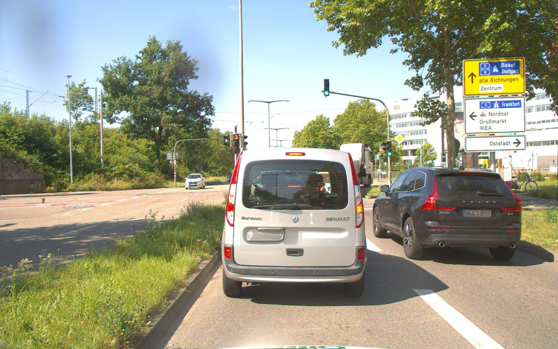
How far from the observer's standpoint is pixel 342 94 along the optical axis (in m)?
24.5

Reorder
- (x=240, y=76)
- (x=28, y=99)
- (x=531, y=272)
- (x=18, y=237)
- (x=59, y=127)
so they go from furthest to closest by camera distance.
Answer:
(x=28, y=99)
(x=59, y=127)
(x=240, y=76)
(x=18, y=237)
(x=531, y=272)

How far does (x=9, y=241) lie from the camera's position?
12015 mm

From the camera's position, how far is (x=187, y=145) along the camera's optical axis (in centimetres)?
6787

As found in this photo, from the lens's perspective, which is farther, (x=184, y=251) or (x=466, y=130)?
(x=466, y=130)

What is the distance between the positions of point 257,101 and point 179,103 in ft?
49.7

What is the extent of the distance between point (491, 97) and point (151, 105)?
63.1 meters

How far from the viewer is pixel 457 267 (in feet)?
25.3

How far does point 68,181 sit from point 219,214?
35.5m

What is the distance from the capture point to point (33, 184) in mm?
41109

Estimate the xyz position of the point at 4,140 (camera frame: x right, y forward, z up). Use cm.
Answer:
(-2509, 4226, 273)

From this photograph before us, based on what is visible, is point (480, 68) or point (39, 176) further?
point (39, 176)

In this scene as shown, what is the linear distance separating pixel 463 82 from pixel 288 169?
9.94m

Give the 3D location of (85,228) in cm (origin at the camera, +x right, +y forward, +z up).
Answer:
(-611, 1443, -166)

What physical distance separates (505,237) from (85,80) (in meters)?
56.0

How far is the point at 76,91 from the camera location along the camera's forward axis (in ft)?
179

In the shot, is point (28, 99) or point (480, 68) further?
point (28, 99)

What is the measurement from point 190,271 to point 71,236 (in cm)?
741

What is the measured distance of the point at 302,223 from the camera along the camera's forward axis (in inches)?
210

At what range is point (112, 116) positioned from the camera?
69.1 meters

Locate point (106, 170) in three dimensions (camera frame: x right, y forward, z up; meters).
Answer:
(-18.36, 48.61, 0.14)

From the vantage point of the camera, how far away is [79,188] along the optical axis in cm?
4350

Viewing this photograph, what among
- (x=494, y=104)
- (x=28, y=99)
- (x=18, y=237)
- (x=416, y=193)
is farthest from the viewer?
(x=28, y=99)
